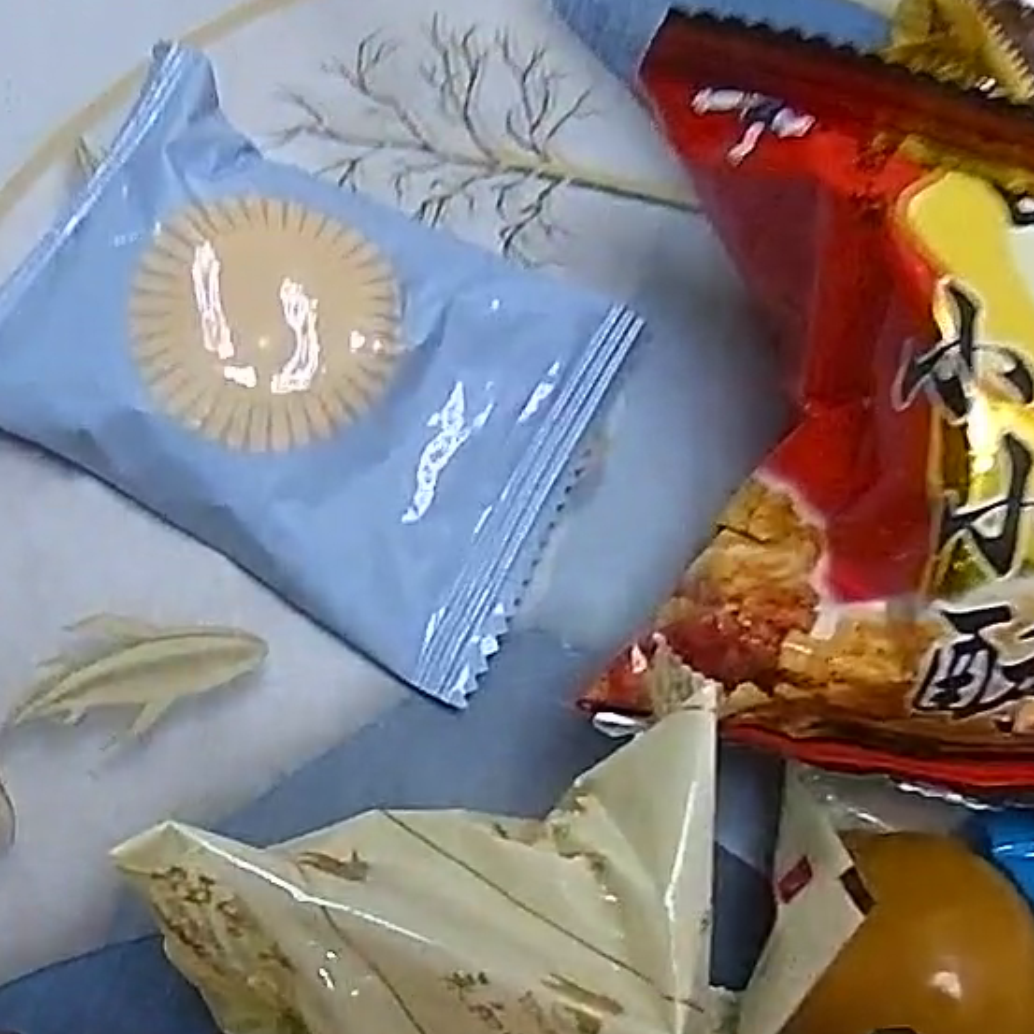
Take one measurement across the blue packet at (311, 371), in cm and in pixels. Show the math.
True size: about 8.0 cm
Opposite edges: (60, 221), (554, 517)
Size in pixels = sqrt((554 - 60)^2 + (517 - 221)^2) = 576 px
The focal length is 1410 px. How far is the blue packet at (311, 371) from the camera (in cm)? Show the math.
Distance = focal length * true size / size in pixels = 1410 * 8.0 / 576 = 19.6 cm
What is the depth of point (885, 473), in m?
0.155
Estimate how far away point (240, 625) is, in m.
0.193
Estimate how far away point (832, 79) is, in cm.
15.0
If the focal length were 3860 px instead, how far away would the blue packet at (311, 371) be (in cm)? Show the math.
Distance = focal length * true size / size in pixels = 3860 * 8.0 / 576 = 53.6 cm
